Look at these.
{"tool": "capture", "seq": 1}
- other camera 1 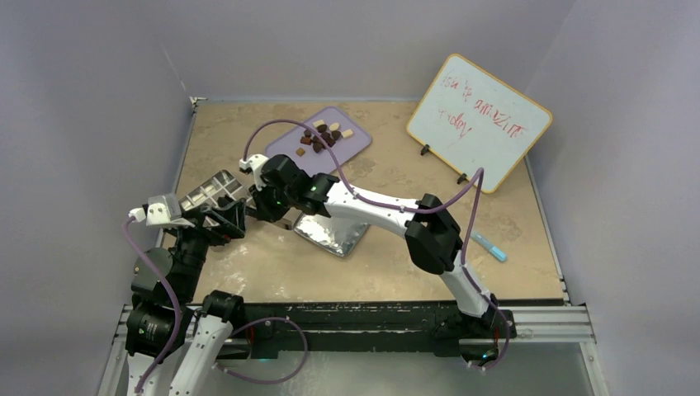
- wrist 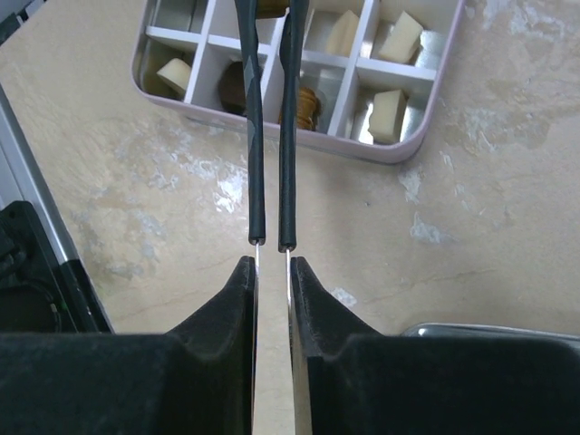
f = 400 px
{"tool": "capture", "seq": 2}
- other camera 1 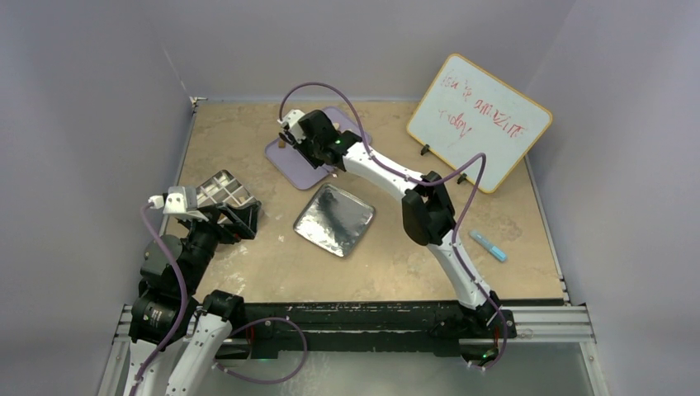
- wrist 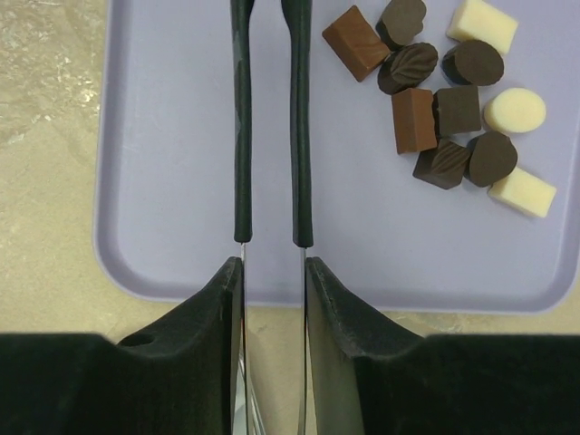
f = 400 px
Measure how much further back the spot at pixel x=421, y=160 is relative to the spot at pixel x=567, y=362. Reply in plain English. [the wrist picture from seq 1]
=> Looks like 21.7 cm.
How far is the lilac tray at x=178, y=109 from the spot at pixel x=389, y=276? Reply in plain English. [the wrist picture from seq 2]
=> They're about 16.1 cm apart.
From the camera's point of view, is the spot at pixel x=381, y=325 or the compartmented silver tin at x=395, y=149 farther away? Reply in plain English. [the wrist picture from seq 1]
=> the spot at pixel x=381, y=325
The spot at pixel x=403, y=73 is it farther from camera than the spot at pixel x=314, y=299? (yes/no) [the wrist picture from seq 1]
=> Yes.
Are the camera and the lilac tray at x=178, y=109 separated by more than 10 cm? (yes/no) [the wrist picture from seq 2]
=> Yes.
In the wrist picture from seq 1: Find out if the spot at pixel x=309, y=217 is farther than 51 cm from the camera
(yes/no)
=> No.
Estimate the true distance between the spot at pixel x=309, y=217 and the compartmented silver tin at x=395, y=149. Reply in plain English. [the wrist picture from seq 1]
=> Approximately 8.5 cm.
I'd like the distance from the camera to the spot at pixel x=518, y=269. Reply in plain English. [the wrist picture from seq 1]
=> 23.4 cm, roughly.
